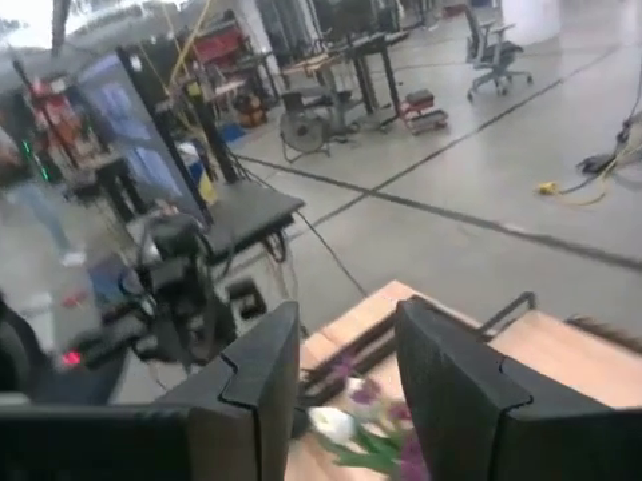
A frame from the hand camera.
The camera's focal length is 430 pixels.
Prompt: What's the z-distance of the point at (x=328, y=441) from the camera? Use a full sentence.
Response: In camera coordinates, the point at (x=328, y=441) has a depth of 437mm.

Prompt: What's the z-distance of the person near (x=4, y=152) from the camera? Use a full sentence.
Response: In camera coordinates, the person near (x=4, y=152) has a depth of 3717mm.

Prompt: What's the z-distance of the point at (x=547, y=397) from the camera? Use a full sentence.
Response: In camera coordinates, the point at (x=547, y=397) has a depth of 62mm.

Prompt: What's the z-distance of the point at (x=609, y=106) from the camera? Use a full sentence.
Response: In camera coordinates, the point at (x=609, y=106) has a depth of 3588mm.

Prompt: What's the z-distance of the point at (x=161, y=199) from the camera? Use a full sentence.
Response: In camera coordinates, the point at (x=161, y=199) has a depth of 1254mm.

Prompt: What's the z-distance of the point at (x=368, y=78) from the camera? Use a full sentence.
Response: In camera coordinates, the point at (x=368, y=78) has a depth of 4994mm.

